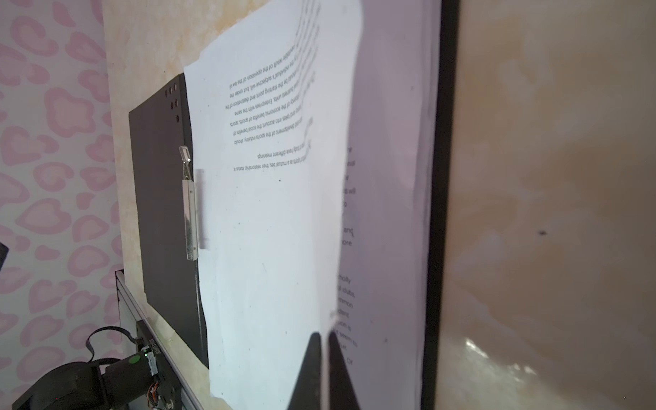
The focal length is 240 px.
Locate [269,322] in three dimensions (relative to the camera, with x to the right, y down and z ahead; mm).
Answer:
(-43, 81, 174)

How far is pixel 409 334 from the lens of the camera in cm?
10.8

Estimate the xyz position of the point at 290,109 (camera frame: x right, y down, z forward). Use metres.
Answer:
(-0.023, -0.053, 0.144)

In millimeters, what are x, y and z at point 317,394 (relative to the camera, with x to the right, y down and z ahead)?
(-3, 48, 63)

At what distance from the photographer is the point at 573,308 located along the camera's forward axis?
0.080 m

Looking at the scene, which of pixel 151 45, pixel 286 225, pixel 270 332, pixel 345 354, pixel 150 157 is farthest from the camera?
pixel 150 157

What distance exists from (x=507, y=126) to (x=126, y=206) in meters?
0.603

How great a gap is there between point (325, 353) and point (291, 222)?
0.080 meters

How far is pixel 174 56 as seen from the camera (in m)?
0.260

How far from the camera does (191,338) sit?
0.296 metres

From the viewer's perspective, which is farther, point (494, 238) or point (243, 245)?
point (243, 245)

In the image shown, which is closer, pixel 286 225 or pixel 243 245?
pixel 286 225

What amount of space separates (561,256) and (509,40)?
0.071 meters

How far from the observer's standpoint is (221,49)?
194 millimetres

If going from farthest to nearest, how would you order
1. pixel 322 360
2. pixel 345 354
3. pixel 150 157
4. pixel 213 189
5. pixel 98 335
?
pixel 98 335
pixel 150 157
pixel 213 189
pixel 345 354
pixel 322 360

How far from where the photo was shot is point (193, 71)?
230mm

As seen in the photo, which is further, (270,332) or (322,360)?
(270,332)

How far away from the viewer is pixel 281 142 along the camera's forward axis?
0.151 metres

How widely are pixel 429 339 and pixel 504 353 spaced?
0.028 meters

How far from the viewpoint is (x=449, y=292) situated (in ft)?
0.336

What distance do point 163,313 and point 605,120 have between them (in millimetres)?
486

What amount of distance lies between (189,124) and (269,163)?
14.0cm

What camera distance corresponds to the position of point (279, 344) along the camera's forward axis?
0.169 m
